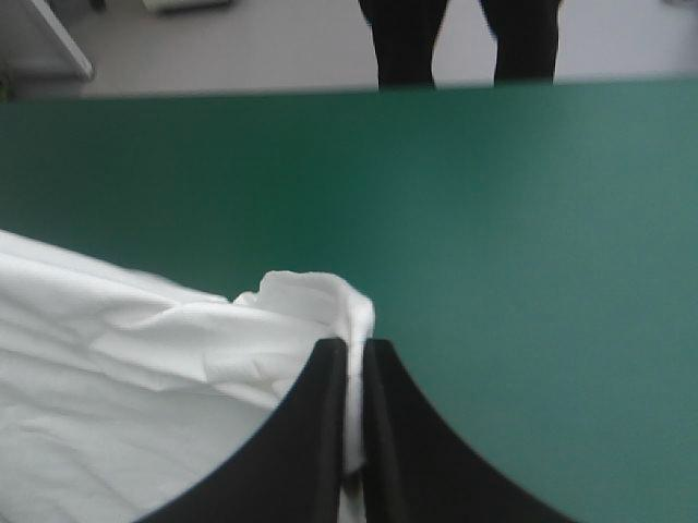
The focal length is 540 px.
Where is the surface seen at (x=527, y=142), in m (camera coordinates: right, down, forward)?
(0.206, -0.108, 0.622)

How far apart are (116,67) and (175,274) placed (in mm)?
2118

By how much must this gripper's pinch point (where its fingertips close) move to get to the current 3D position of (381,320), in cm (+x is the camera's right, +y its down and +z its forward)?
(3.3, 5.4, 42.5)

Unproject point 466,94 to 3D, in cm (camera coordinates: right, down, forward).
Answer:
(15.0, -18.0, 68.3)

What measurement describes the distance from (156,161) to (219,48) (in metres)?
1.746

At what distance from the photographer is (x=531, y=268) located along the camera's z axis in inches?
21.33

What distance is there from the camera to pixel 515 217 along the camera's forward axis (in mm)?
576

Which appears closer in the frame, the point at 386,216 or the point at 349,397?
the point at 349,397

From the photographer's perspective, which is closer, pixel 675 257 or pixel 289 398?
pixel 289 398

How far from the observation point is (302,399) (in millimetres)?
91

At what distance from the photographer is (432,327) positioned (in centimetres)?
53.2

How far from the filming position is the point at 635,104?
0.612m

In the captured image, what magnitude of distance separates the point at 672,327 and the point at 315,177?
0.407 metres

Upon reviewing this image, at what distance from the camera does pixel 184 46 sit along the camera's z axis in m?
2.380

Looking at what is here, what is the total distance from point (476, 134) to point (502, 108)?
1.95 inches

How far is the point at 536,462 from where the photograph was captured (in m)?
0.453

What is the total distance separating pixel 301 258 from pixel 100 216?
297 millimetres

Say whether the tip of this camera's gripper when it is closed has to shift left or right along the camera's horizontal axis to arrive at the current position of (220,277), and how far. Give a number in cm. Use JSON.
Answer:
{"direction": "left", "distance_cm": 14.7}

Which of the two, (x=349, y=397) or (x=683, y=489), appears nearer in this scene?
(x=349, y=397)

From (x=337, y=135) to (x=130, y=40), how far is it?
2185mm

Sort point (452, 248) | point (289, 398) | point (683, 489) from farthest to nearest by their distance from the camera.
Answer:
point (452, 248)
point (683, 489)
point (289, 398)

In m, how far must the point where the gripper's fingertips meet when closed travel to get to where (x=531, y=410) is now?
0.405

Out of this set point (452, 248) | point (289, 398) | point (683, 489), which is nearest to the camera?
point (289, 398)

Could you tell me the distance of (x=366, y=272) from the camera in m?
0.581

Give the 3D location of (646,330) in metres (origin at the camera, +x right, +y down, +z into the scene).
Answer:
(0.267, 0.085, 0.487)

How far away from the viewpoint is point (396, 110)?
69.6cm

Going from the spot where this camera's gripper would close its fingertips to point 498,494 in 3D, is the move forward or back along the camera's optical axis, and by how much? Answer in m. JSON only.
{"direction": "back", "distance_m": 0.057}
